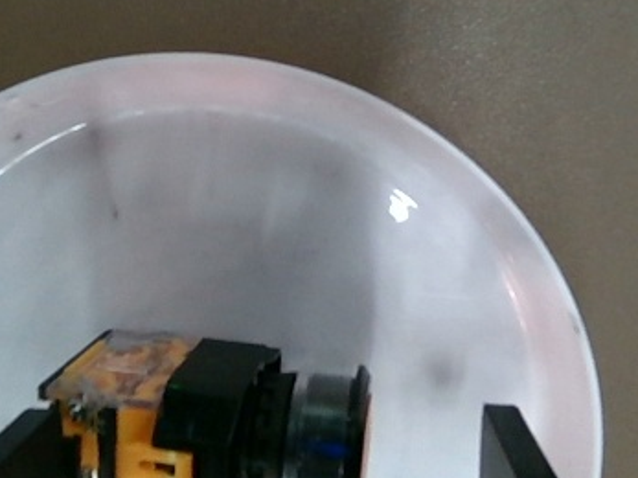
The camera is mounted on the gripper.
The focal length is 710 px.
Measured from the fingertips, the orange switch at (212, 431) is 23 mm away.
